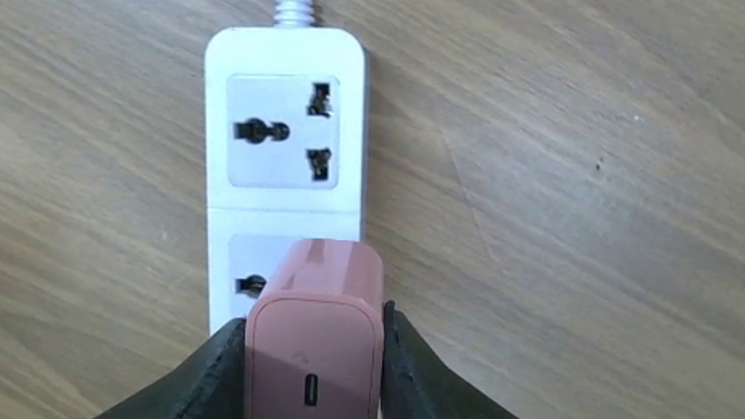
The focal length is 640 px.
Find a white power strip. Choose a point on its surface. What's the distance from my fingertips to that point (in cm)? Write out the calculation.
Where the fingertips would meet: at (316, 327), depth ≈ 14.9 cm
White power strip: at (287, 87), depth ≈ 19.0 cm
Ahead = object depth - fingertip depth = 19.0 - 14.9 = 4.1 cm
Right of the fingertips ≈ -1.0 cm
Down from the fingertips ≈ -6.6 cm
Distance = √(ahead² + right² + down²) = √(4.1² + (-1.0)² + (-6.6)²) = 7.8 cm
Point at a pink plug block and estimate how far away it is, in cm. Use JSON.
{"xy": [315, 336], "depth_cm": 12.5}
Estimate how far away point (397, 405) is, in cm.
10.5
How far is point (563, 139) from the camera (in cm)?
21.7
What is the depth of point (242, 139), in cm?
19.5
